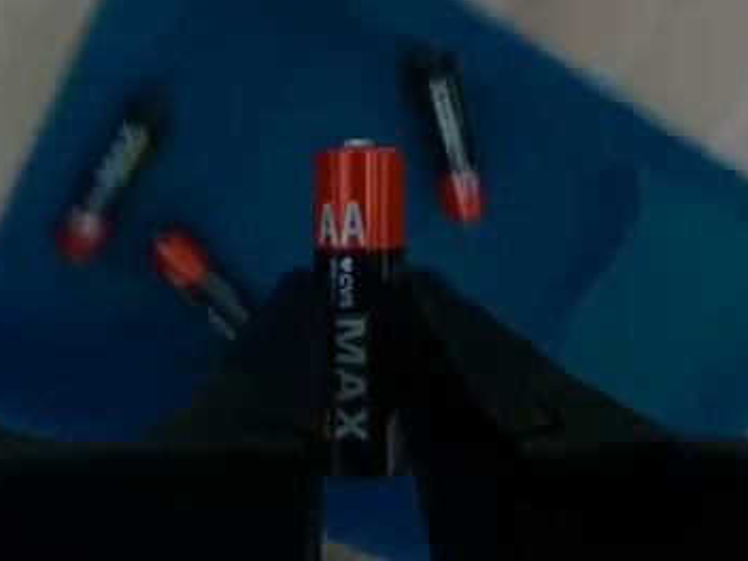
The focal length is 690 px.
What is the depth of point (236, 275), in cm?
21.7
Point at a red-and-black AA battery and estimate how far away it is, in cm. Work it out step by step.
Position in the image: (358, 209)
Edge pixels: (359, 141), (359, 477)
Span in pixels = 477 - 141 = 336 px
True span ~ 4.5 cm
Distance = focal length * true span / span in pixels = 690 * 4.5 / 336 = 9.2 cm
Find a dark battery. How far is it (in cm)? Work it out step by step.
Position in the image: (88, 222)
Edge pixels: (67, 257), (150, 110)
Span in pixels = sqrt((150 - 67)**2 + (257 - 110)**2) = 169 px
True span ~ 4.8 cm
Distance = focal length * true span / span in pixels = 690 * 4.8 / 169 = 19.6 cm
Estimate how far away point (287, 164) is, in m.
0.210
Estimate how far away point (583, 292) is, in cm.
23.4
